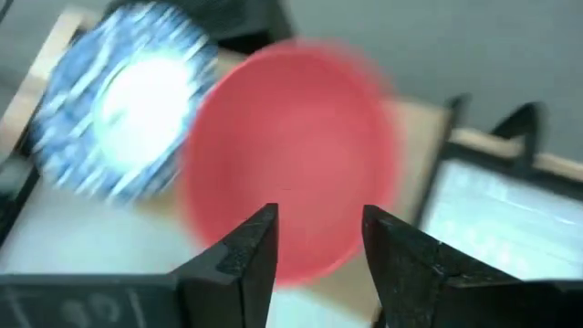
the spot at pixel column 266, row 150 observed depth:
225 mm
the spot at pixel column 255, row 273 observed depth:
69 mm
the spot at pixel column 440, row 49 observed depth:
1220 mm
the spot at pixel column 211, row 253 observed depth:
68 mm
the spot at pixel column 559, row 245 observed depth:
325 mm
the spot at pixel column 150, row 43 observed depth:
306 mm
